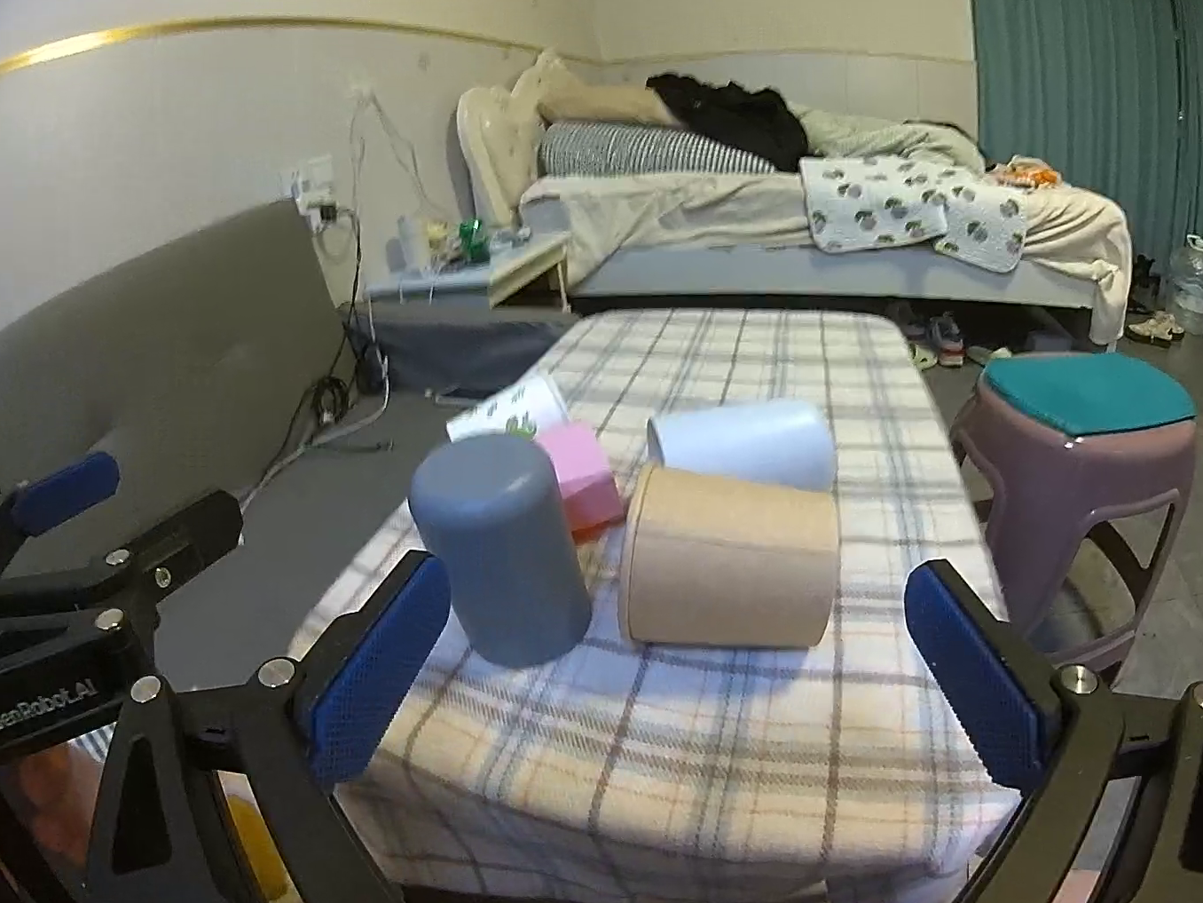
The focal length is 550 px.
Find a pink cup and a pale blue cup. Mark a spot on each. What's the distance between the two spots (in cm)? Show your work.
Pink cup: pixel (584, 479), depth: about 30.0 cm
Pale blue cup: pixel (743, 443), depth: about 30.2 cm
Difference across the image: about 9.1 cm
Depth difference = 30.2 - 30.0 = 0.2 cm
Total distance = sqrt(difference across the image^2 + depth difference^2) = sqrt(9.1^2 + 0.2^2) = 9.1 cm
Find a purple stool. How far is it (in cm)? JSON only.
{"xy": [1089, 461], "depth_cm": 44.1}
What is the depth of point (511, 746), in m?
0.199
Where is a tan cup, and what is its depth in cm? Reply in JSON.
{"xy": [730, 567], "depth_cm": 21.0}
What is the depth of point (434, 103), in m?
1.371
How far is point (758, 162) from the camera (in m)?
1.568
